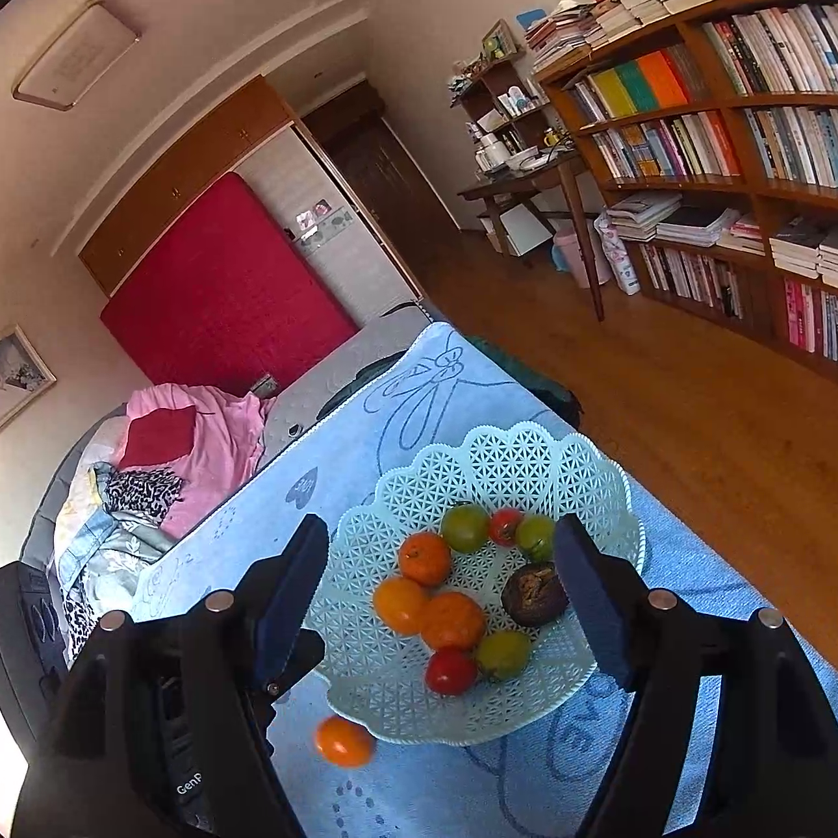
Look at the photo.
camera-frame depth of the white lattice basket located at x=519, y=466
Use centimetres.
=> 27.9 centimetres
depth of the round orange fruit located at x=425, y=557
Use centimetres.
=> 25.4 centimetres
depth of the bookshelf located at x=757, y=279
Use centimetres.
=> 93.2 centimetres
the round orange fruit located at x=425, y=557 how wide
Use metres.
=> 0.036 metres
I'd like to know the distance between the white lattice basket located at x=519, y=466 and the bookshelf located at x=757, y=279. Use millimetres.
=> 1281 millimetres
